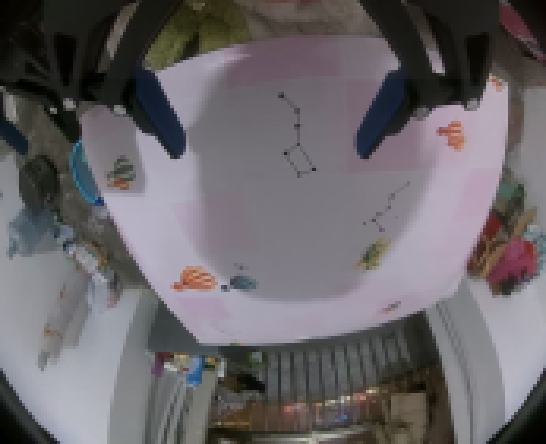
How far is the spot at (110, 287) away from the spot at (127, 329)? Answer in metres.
0.345 metres

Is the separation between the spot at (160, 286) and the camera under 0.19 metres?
no

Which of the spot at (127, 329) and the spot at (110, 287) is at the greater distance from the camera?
the spot at (110, 287)

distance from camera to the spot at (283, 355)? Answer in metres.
2.057 metres

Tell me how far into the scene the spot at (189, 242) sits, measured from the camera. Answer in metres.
0.270 metres

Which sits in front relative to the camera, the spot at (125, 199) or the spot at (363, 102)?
the spot at (363, 102)

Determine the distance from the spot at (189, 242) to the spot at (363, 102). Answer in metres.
0.266 metres

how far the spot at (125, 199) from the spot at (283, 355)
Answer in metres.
2.503 metres

